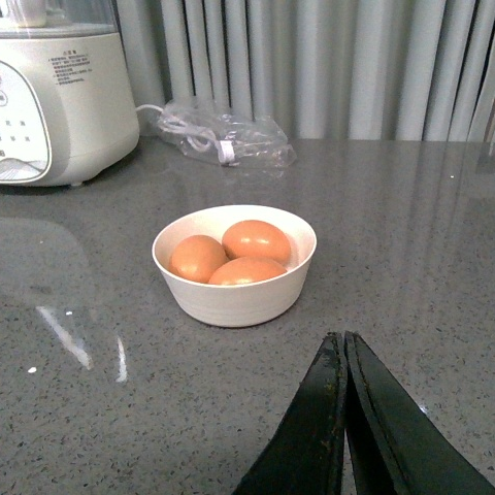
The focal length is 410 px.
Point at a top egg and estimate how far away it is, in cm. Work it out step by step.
Pixel: (250, 237)
Edges: (223, 236), (290, 244)
Size in pixels = √((290 − 223)² + (244 − 236)²) = 67 px
Actual size ≈ 5.5 cm
Distance = focal length × actual size / size in pixels = 410 × 5.5 / 67 = 33.7 cm
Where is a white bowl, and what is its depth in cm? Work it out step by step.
Pixel: (248, 304)
Edges: (158, 266), (308, 266)
Size in pixels = 308 − 158 = 150 px
Actual size ≈ 10.7 cm
Distance = focal length × actual size / size in pixels = 410 × 10.7 / 150 = 29.2 cm
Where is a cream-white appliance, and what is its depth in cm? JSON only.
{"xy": [53, 112], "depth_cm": 43.6}
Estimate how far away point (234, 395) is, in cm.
24.3
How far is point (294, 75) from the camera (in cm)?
68.7
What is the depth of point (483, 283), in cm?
34.7
